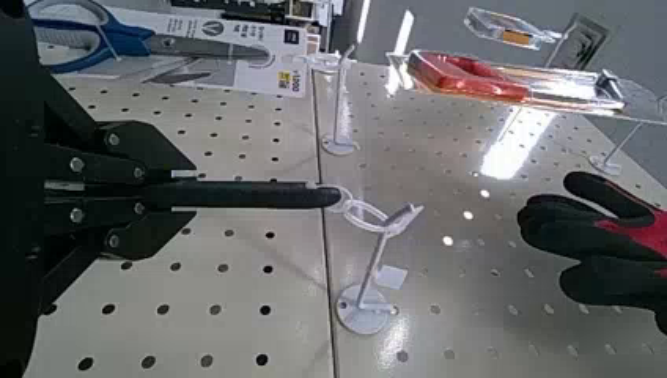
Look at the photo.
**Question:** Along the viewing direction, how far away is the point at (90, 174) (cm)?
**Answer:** 9.4 cm or so.

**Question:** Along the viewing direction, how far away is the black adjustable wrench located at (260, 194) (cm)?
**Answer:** 12.5 cm or so.

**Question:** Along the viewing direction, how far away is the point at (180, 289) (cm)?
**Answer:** 20.6 cm or so.

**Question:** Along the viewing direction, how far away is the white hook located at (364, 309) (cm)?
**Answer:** 21.5 cm or so.

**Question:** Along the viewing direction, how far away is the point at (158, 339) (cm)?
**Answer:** 18.4 cm or so.

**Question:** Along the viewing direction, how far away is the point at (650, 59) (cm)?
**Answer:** 136.3 cm or so.

